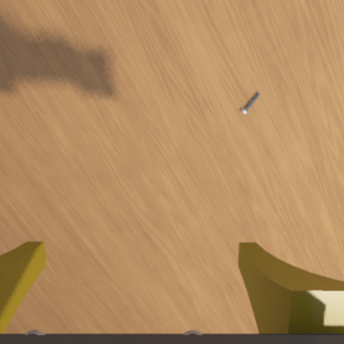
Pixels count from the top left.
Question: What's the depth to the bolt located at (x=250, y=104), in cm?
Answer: 33.9 cm.

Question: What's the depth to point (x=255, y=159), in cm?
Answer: 37.1 cm.

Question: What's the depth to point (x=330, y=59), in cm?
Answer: 31.3 cm.

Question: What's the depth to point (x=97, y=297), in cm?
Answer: 51.6 cm.

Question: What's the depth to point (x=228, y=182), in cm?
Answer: 38.9 cm.

